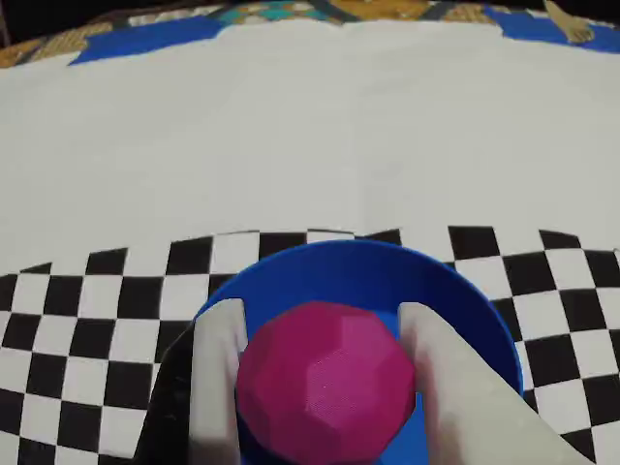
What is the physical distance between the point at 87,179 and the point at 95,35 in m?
0.19

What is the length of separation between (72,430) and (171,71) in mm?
235

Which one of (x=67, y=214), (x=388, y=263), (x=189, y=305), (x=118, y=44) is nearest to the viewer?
(x=388, y=263)

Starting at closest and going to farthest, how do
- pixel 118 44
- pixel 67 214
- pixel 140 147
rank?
1. pixel 67 214
2. pixel 140 147
3. pixel 118 44

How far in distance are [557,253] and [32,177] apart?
27.6 centimetres

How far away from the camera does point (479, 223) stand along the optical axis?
22.6cm

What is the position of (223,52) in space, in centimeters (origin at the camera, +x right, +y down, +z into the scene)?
(-8.2, -11.6, 32.4)

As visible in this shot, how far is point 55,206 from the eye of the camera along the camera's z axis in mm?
237

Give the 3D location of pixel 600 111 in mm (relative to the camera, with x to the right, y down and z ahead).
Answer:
(157, -73, 290)

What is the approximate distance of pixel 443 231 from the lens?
22.4 centimetres

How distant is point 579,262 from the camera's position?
20.9cm

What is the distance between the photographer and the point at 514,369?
0.14 meters

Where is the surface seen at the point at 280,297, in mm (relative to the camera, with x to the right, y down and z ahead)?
(-24, 24, 184)

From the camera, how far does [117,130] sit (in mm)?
276

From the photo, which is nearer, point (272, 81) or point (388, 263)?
point (388, 263)

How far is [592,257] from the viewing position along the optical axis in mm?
212

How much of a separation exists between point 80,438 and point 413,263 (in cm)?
14.0

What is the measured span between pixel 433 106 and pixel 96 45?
0.27m

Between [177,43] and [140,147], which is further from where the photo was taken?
[177,43]

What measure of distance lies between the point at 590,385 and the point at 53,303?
0.738ft

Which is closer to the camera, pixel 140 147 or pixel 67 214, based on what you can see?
pixel 67 214

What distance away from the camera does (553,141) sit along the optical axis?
267 millimetres

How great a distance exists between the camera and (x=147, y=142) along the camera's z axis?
26.7 centimetres
